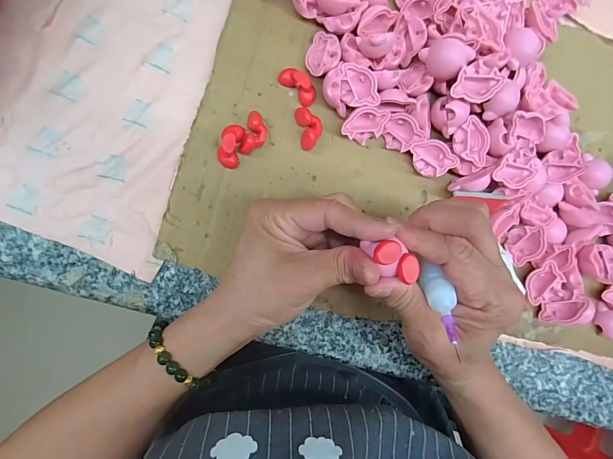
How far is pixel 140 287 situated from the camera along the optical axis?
262 millimetres

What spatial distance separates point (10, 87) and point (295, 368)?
0.30 m

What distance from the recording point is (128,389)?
221mm

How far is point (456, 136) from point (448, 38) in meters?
0.07

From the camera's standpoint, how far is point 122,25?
263 millimetres

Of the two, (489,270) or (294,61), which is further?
(294,61)

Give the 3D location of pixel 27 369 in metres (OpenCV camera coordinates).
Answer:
(-0.930, 0.467, 1.185)

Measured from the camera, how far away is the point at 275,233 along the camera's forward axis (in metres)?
0.22

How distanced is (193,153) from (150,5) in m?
0.12

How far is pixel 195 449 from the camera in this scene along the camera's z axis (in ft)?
0.62

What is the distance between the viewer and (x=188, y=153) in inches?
10.35

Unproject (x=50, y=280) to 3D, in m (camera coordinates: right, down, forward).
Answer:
(-0.181, 0.036, 0.252)

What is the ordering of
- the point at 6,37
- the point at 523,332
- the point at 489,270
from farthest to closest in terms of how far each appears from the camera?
the point at 523,332, the point at 6,37, the point at 489,270

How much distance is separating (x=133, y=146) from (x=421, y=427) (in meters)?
0.28

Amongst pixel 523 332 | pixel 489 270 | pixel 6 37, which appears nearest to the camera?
pixel 489 270

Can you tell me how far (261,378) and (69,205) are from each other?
0.20 m

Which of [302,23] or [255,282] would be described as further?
[302,23]

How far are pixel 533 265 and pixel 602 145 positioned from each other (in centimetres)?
13.2

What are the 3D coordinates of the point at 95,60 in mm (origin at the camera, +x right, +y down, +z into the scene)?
(-154, -123, 259)

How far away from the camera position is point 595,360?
0.33 m

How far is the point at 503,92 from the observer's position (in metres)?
0.27

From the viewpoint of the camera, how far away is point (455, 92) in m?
0.26

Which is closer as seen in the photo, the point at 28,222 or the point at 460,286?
the point at 460,286
